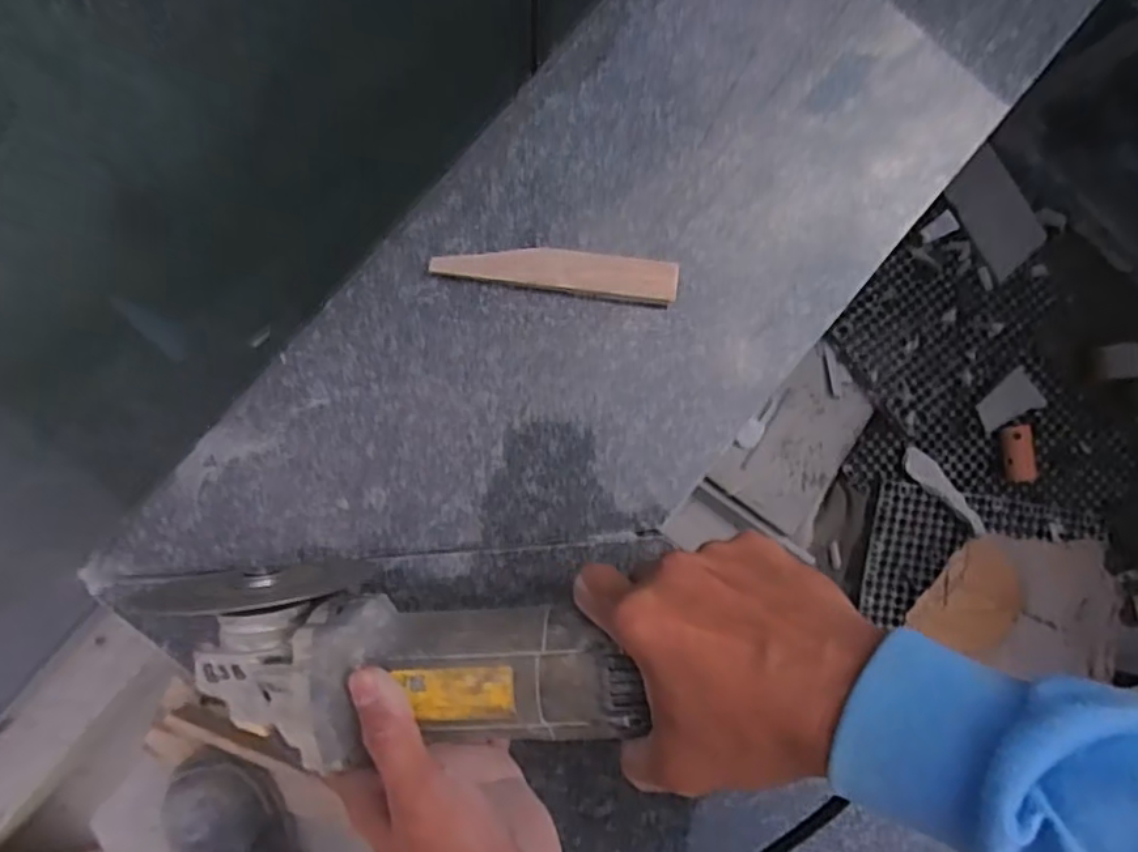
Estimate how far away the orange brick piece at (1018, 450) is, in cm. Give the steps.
Edges: (1014, 424), (1022, 483)
Real size ≈ 12.3 cm
Size in the image = sqrt((1022 - 1014)^2 + (483 - 424)^2) = 60 px
Focal length ≈ 750 px
Depth = focal length * real size / size in the image = 750 * 12.3 / 60 = 153.8 cm
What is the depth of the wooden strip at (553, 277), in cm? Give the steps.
Edges: (432, 257), (678, 289)
Real size ≈ 13.8 cm
Size in the image = sqrt((678 - 432)^2 + (289 - 257)^2) = 248 px
Depth = focal length * real size / size in the image = 750 * 13.8 / 248 = 41.7 cm
